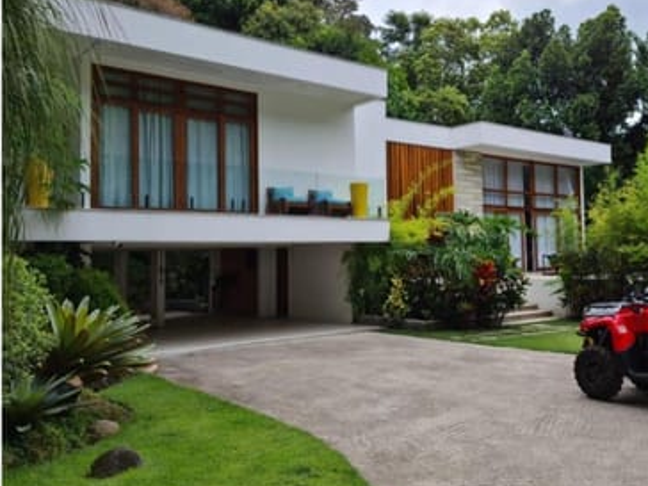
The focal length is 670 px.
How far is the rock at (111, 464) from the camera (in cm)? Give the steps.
Endpoints: (86, 474), (140, 455)
Physical size ~ 41.0 cm
Size in the image = sqrt((140 - 86)**2 + (474 - 455)**2) = 57 px
Depth = focal length * physical size / size in the image = 670 * 41.0 / 57 = 481.9 cm
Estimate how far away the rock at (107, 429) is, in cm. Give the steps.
Endpoints: (90, 428), (120, 428)
Physical size ~ 25.4 cm
Size in the image = 120 - 90 = 30 px
Depth = focal length * physical size / size in the image = 670 * 25.4 / 30 = 567.3 cm
